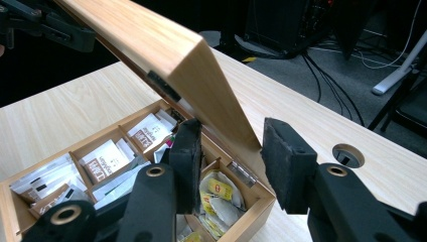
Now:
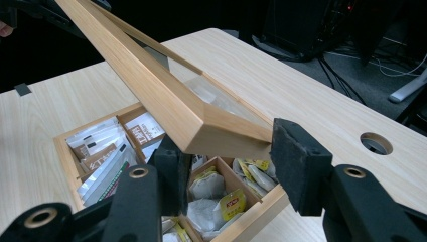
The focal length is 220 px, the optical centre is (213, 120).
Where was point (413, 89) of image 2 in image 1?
[395, 80]
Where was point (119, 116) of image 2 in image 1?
[73, 152]
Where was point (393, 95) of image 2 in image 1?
[376, 87]
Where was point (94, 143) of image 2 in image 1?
[44, 185]
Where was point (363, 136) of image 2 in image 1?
[336, 147]
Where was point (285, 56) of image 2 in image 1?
[269, 54]
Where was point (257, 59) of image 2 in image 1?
[230, 69]
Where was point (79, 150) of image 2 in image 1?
[27, 195]
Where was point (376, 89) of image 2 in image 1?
[359, 82]
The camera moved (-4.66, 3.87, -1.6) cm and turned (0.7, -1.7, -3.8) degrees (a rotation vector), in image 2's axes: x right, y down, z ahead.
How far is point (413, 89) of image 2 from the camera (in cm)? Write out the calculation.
Match in image 1: (395, 80)
Lens distortion: small
Without the rotation = (395, 80) rotated by (-0.7, 1.7, 3.8) degrees = (408, 94)
Parallax in x = 408 − 413 = -5 px, too small to triangulate
Estimated depth ≈ 148.3 cm
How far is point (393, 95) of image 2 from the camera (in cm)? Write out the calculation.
Match in image 1: (376, 87)
Lens distortion: small
Without the rotation = (376, 87) rotated by (-0.7, 1.7, 3.8) degrees = (388, 100)
Parallax in x = 388 − 393 = -5 px, too small to triangulate
Estimated depth ≈ 142.8 cm
